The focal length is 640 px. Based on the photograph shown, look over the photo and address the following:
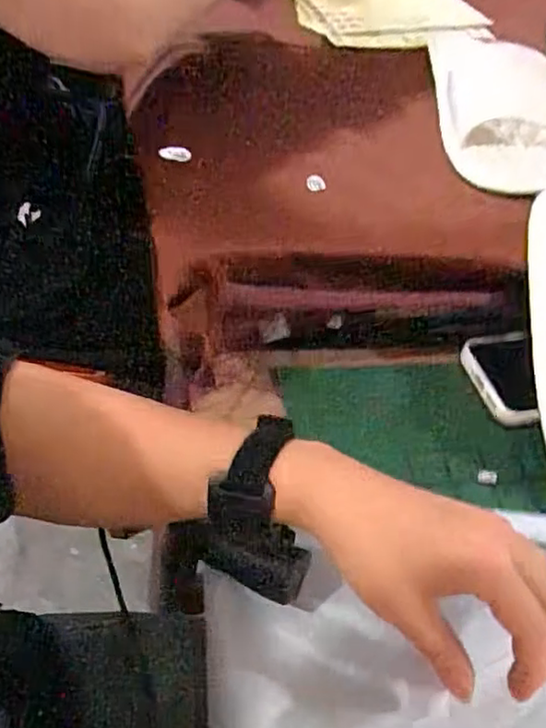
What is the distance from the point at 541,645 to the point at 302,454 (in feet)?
0.479

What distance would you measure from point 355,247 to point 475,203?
4.09 inches

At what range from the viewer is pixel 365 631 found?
36.9 cm

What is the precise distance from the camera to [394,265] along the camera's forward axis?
488 millimetres

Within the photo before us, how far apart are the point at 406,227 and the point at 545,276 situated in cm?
10.4

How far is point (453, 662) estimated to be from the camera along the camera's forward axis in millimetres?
310

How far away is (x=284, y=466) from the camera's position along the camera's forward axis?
1.090 feet

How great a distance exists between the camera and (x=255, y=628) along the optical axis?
367mm

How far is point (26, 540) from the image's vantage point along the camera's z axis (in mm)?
976

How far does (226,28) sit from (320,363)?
32.9 cm

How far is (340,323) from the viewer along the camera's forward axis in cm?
51.7

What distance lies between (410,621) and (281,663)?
3.61 inches

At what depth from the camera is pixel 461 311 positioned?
0.514 metres

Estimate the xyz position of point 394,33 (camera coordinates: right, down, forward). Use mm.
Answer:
(109, -303, 688)

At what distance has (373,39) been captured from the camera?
68.0 centimetres

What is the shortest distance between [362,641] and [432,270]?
0.266 meters

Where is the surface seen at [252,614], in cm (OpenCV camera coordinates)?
(-1.4, 15.5, 37.1)

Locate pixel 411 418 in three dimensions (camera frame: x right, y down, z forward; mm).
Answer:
(106, 50, 522)
